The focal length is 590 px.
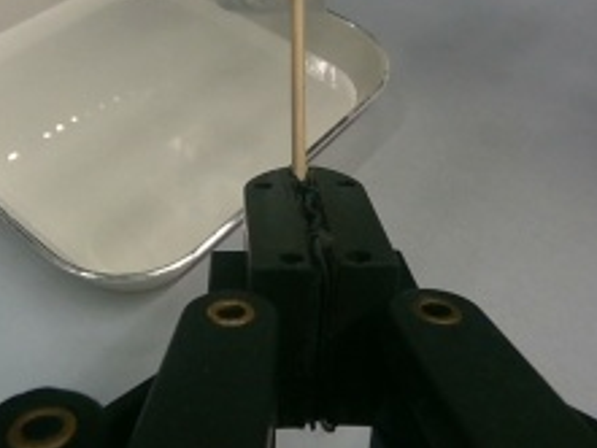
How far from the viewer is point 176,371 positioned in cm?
6.2

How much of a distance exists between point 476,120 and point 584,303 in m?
0.082

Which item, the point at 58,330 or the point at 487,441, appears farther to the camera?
the point at 58,330

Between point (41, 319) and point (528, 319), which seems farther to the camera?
point (528, 319)

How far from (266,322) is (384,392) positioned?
1.9cm

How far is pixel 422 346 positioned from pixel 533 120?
0.656ft

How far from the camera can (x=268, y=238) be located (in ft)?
0.285

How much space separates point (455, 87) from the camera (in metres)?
0.249

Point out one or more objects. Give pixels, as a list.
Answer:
- thin wooden skewer [298, 79]

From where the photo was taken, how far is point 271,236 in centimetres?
8.7

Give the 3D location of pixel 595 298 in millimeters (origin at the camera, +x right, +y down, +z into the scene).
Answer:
(93, 23, 196)

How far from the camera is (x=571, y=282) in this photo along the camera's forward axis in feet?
0.650

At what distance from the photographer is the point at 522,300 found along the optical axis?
0.625ft

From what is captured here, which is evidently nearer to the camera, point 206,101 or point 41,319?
point 41,319

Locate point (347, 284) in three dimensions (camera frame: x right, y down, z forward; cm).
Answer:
(0.6, 0.8, 7.9)

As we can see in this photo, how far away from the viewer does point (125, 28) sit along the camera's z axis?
24.0cm

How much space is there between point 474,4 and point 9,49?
21.5cm

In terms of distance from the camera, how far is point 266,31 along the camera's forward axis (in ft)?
0.823
